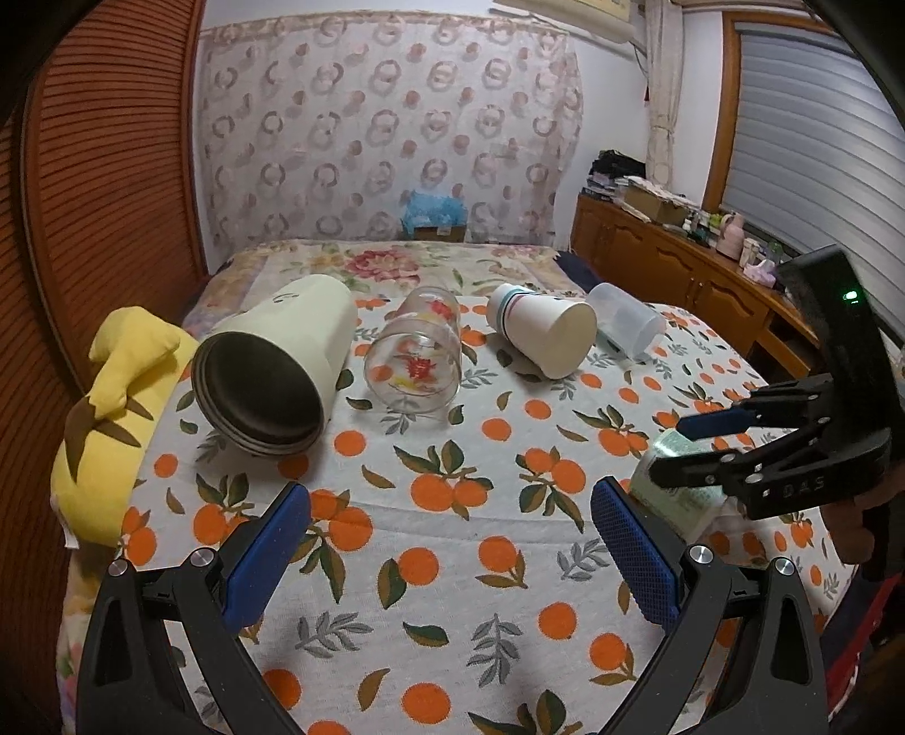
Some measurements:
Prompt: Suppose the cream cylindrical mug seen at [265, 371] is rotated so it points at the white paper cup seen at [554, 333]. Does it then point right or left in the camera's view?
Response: right

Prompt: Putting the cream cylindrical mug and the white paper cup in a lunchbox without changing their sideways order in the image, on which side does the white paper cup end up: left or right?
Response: right

